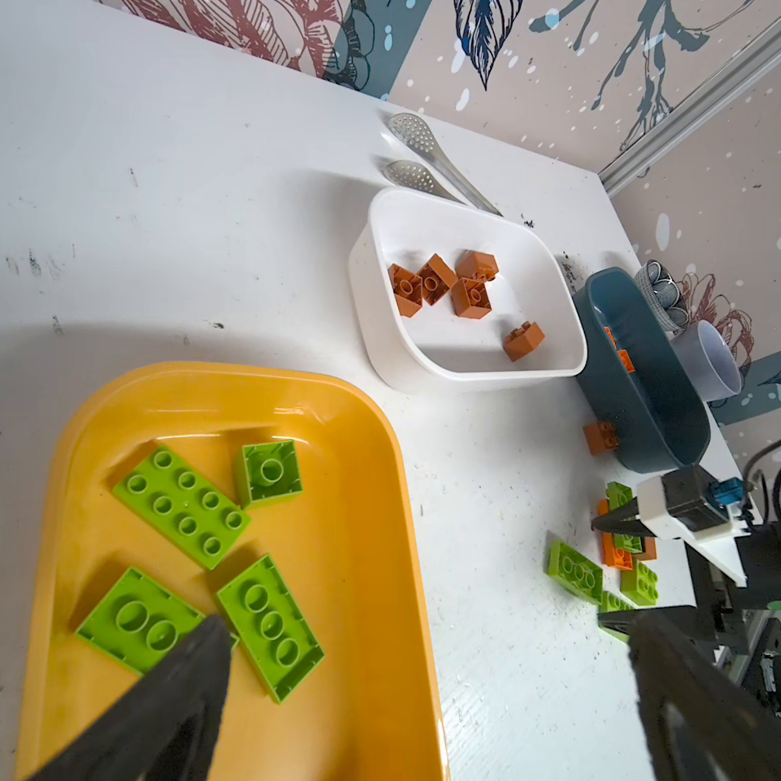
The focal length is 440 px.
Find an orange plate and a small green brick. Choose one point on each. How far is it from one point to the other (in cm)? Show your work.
Orange plate: pixel (356, 725), depth ≈ 25.4 cm
Small green brick: pixel (166, 492), depth ≈ 23.4 cm
Gap across the image ≈ 16.3 cm
Depth gap = 25.4 - 23.4 = 2.0 cm
Straight-line distance = sqrt(gap across the image^2 + depth gap^2) = sqrt(16.3^2 + 2.0^2) = 16.4 cm
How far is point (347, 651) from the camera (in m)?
0.27
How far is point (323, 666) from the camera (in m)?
0.26
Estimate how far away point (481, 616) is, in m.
0.34
